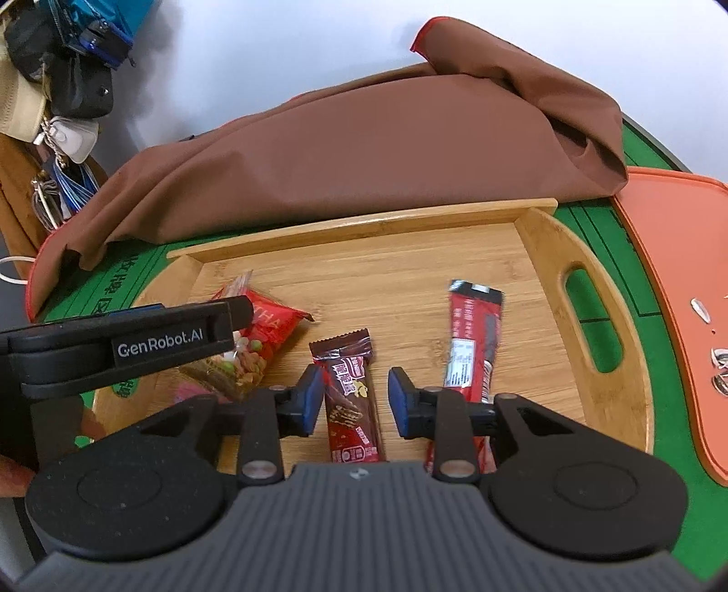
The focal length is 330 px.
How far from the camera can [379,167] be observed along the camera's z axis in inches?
12.09

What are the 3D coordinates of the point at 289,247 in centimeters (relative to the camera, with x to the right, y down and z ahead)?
(-6.2, -3.9, 29.7)

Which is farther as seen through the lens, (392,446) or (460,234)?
(460,234)

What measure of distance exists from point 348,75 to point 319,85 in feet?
0.248

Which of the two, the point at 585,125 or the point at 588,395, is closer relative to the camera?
the point at 588,395

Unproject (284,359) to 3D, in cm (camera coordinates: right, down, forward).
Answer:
(-5.0, 4.6, 21.9)

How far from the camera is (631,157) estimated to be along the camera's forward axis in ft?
1.079

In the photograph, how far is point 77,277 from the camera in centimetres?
39.7

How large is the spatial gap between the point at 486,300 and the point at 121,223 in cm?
41.2

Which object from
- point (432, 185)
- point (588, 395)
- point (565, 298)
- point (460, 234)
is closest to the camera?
point (588, 395)

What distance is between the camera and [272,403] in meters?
0.087

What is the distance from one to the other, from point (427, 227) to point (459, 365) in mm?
138

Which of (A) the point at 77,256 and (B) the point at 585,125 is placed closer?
(B) the point at 585,125

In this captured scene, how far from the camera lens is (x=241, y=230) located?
0.349m

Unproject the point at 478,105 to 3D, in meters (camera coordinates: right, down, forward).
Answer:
(0.136, -0.211, 0.331)

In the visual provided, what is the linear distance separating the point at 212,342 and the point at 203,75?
877 mm

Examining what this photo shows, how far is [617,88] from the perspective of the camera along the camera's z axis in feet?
1.801

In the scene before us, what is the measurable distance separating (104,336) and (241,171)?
10.89 inches

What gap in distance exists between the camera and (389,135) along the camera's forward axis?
1.054ft

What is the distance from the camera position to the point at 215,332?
12.8 centimetres

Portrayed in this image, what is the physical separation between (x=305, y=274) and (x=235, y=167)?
0.152m

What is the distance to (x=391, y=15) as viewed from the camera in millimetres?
555

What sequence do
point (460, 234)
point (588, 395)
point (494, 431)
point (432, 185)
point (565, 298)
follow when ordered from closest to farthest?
point (494, 431)
point (588, 395)
point (565, 298)
point (460, 234)
point (432, 185)
